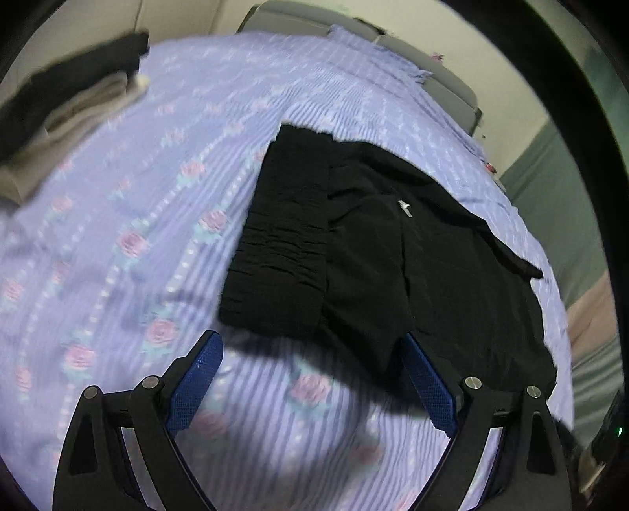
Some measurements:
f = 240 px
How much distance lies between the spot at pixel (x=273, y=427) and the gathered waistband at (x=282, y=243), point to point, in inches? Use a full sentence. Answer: As the crow flies, the spot at pixel (x=273, y=427) to the gathered waistband at (x=282, y=243) is 4.2 in.
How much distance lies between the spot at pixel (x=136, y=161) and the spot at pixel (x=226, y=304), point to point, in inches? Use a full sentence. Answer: As the crow flies, the spot at pixel (x=136, y=161) to the spot at pixel (x=226, y=304) is 7.8 in.
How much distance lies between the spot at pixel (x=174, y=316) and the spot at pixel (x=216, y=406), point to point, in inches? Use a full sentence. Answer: As the crow flies, the spot at pixel (x=174, y=316) to the spot at pixel (x=216, y=406) is 2.4 in.
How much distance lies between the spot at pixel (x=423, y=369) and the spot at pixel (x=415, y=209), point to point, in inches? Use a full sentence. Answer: As the crow flies, the spot at pixel (x=423, y=369) to the spot at pixel (x=415, y=209) is 7.5 in.
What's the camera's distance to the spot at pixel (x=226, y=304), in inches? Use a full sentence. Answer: The depth of the spot at pixel (x=226, y=304) is 4.5 in.
